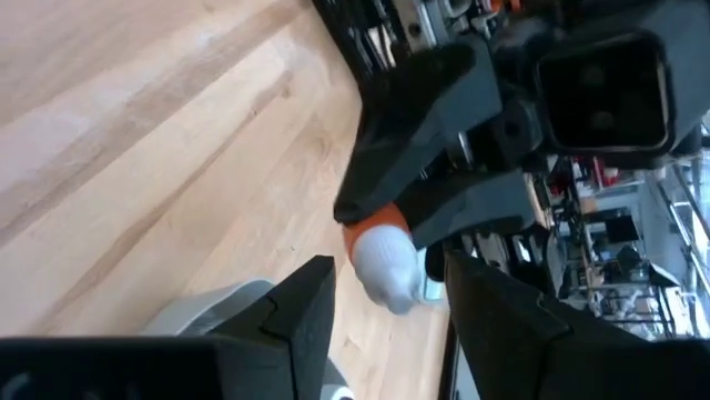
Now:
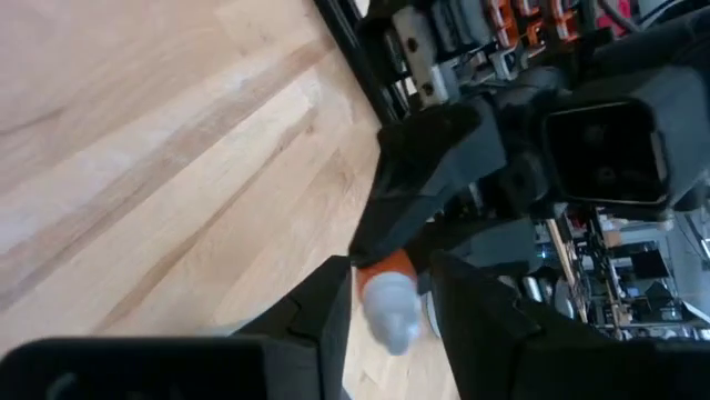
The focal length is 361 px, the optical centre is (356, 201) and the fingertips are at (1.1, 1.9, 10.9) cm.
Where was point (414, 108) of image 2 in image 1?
[399, 56]
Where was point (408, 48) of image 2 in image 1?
out of view
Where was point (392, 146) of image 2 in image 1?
[375, 99]
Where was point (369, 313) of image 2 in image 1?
[363, 272]
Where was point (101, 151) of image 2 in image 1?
[53, 112]
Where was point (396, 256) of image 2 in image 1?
[387, 209]
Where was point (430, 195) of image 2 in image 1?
[422, 143]
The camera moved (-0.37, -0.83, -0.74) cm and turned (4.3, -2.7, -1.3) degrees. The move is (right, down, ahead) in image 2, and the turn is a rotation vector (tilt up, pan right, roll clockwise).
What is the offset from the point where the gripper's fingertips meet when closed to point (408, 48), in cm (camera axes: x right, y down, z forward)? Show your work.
Match in image 1: out of view, so can't triangulate
Estimated depth ≈ 15.8 cm
Right of the camera = (x - centre x) * depth / focal length = (408 - 356) * 15.8 / 361 = 2.3 cm
Down from the camera = (y - centre y) * depth / focal length = (48 - 201) * 15.8 / 361 = -6.7 cm
Offset = (right, down, depth) - fingertips = (2.3, -6.7, 15.8) - (1.1, 1.9, 10.9) = (1.2, -8.6, 4.9) cm
If I closed now, would that point be between the fingertips? no
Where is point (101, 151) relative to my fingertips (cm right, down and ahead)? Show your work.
Match in image 1: (53, 112)
Lens distortion: small
With the camera's turn undone = (53, 112) rotated by (-4.3, 2.7, 1.3) degrees = (87, 137)
Parallax in x = 87 - 101 = -14 px
Pixels from centre = 87 - 356 = -269 px
Depth = (focal length * move right - pixels from centre * move ahead) / parallax = (361 * (-0.37) - (-269) * (-0.74)) / (-14) = (-133.57 - 199.06) / (-14) = -332.63 / (-14) = 23.8 cm
Right of the camera ≈ -17.0 cm
Down from the camera ≈ -3.3 cm
Offset = (right, down, depth) - fingertips = (-17.0, -3.3, 23.8) - (1.1, 1.9, 10.9) = (-18.1, -5.2, 12.9) cm
If I closed now, would that point be between the fingertips? no
